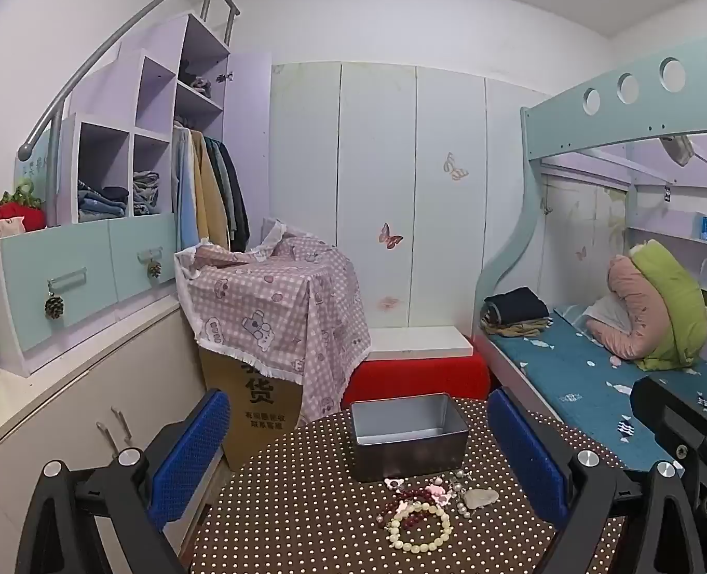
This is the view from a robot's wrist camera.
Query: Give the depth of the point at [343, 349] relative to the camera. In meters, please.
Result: 1.351 m, roughly.
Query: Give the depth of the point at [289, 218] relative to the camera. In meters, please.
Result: 1.647 m, roughly.
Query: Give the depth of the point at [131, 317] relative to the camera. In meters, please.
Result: 0.793 m, roughly.
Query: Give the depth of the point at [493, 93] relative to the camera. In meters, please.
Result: 1.471 m, roughly.
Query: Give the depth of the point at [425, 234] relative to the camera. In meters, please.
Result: 1.670 m, roughly.
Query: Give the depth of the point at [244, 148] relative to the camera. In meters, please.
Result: 1.480 m, roughly.
